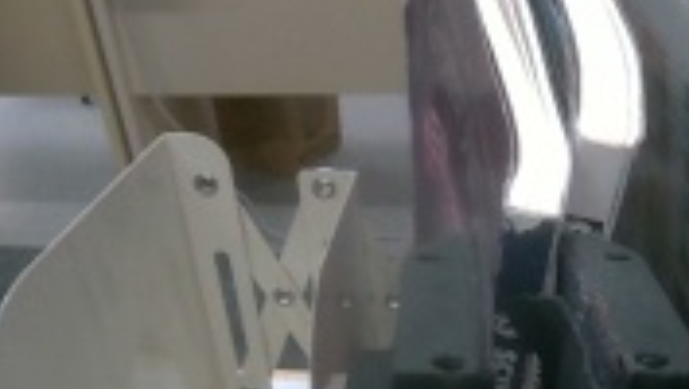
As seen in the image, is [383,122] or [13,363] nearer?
[13,363]

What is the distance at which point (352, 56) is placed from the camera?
5.199ft

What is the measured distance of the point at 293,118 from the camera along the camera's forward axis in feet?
6.62

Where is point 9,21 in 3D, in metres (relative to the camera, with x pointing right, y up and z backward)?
(-0.620, 0.322, -1.687)

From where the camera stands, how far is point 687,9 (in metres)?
0.14

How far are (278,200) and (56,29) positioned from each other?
575mm

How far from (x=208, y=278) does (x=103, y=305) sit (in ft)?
0.24

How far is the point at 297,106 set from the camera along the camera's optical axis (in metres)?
2.03

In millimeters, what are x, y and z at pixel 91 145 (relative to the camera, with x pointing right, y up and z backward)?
(-656, 124, -2327)

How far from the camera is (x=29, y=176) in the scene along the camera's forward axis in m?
2.20

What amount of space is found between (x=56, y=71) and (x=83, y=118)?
2.502 feet

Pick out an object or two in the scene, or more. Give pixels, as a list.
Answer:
- dark upright book (453, 145)

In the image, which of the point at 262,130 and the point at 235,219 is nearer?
the point at 235,219

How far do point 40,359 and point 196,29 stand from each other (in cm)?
141.7

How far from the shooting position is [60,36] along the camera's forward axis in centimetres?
168.4

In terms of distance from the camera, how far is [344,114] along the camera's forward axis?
2.34 meters

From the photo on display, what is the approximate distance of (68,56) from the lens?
1.71m
